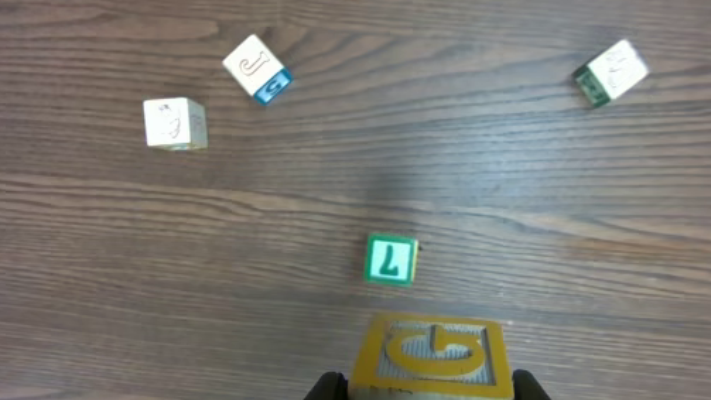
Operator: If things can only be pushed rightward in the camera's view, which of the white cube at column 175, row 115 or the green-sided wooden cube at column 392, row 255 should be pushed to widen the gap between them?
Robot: the green-sided wooden cube
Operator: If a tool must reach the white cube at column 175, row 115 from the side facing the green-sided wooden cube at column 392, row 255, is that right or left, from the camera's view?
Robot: right
